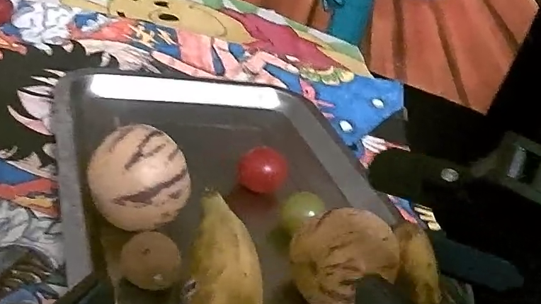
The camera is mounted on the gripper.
From this camera angle, which side of the red cherry tomato seen at (263, 171) should you avoid searching to find the brown round fruit seen at (149, 257): right or left?
Options: right | left
=> right
Camera's view: is leftward or rightward the way to push the brown round fruit seen at (149, 257) so it ends up touching the red cherry tomato seen at (263, 171)?
Options: rightward | leftward
=> rightward
